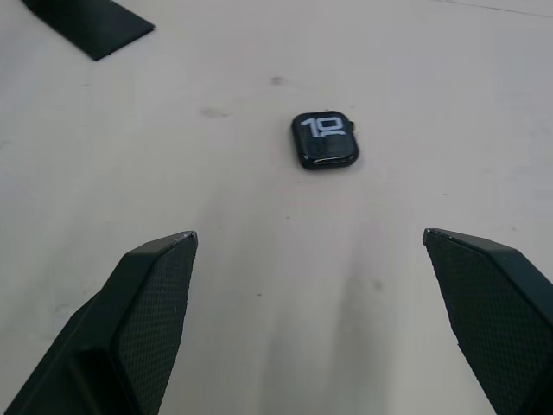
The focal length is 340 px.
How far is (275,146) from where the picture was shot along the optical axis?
0.646ft

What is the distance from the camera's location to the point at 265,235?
0.17 m

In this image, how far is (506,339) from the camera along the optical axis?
68 millimetres

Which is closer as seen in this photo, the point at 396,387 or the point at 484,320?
the point at 484,320

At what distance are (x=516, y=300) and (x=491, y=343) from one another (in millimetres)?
14

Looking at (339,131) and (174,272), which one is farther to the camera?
(339,131)

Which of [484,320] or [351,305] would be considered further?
[351,305]

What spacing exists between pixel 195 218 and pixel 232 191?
0.078 ft

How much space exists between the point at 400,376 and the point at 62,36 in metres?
0.31

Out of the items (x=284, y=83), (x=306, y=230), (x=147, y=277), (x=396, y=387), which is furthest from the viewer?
(x=284, y=83)

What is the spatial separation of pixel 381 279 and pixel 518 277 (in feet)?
0.29

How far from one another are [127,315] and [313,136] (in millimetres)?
149

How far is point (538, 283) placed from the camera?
6.6 centimetres

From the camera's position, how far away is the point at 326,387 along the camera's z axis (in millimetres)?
130

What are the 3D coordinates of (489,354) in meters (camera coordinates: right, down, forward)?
(0.046, 0.032, 0.073)

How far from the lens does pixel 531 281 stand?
66 millimetres

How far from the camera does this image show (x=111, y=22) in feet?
0.85

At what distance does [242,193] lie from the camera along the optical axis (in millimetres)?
178

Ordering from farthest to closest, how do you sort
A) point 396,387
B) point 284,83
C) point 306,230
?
point 284,83 → point 306,230 → point 396,387

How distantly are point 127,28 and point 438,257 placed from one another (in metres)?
0.27

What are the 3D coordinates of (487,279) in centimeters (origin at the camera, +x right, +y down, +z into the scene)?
(4.6, 1.6, 7.3)

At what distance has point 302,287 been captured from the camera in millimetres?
152

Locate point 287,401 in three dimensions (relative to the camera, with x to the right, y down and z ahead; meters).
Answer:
(0.004, 0.073, 0.127)
